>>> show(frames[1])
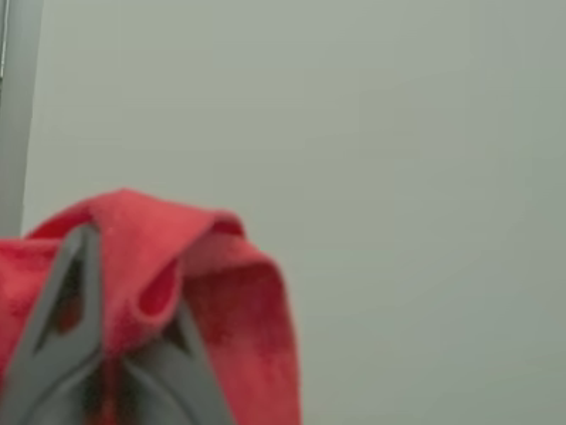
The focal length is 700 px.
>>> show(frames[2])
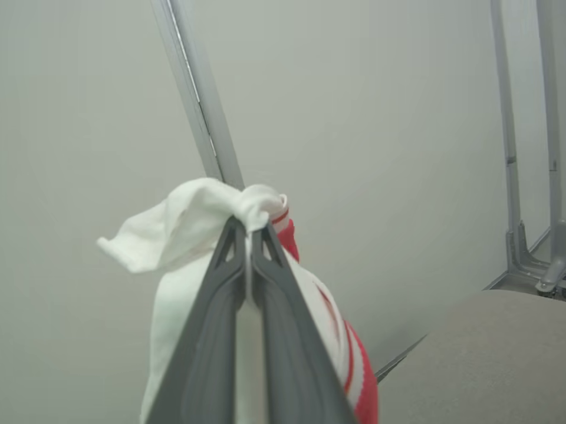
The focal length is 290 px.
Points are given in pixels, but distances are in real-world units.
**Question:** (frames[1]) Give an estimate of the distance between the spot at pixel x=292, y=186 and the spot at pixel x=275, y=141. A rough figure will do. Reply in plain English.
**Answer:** They're about 5 centimetres apart.

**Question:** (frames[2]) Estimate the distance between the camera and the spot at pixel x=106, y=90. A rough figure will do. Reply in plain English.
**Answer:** It's 41 centimetres away.

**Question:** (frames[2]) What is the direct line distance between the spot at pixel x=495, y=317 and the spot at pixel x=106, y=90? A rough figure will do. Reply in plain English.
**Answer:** Roughly 83 centimetres.

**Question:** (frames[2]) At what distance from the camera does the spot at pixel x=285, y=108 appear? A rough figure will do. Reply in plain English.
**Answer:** I'd say 55 centimetres.

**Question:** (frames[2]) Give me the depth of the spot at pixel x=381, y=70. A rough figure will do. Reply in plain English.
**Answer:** About 64 centimetres.

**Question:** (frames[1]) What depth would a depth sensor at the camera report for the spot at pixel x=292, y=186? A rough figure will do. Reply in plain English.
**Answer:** Looks like 66 centimetres.

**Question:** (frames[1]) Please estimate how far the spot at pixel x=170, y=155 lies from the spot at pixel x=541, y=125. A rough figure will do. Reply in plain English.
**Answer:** ~34 centimetres

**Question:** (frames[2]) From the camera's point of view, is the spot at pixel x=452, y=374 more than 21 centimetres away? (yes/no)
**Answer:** yes

